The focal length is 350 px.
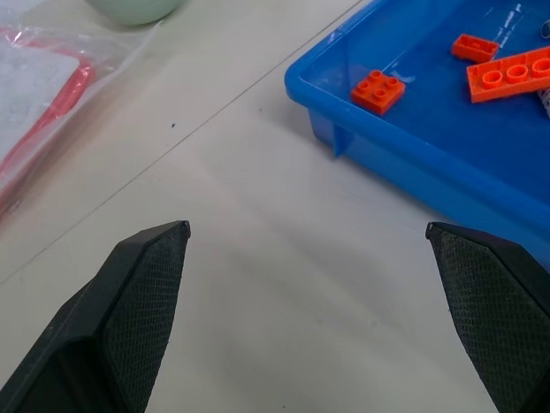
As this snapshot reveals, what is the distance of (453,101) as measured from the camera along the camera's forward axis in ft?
0.838

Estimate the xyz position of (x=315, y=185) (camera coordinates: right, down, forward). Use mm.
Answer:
(28, -15, 245)

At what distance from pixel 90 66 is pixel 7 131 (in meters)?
0.090

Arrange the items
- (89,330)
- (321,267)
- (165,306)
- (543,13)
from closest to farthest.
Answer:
(89,330) → (165,306) → (321,267) → (543,13)

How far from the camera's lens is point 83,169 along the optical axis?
303mm

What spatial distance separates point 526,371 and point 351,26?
23.1 centimetres

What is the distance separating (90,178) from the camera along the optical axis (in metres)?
0.297

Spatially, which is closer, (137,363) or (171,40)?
(137,363)

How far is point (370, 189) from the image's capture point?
0.233m

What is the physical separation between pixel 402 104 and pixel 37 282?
30.4 centimetres

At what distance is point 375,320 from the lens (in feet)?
0.606

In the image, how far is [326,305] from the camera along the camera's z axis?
197mm

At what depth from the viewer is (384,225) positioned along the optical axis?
0.713 ft

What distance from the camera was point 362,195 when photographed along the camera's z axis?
232 mm

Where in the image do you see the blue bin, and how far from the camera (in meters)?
[409, 161], 0.176 meters

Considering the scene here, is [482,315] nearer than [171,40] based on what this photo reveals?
Yes

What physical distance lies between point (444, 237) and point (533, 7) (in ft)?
1.049

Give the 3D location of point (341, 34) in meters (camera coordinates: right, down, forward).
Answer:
(0.045, -0.116, 0.233)
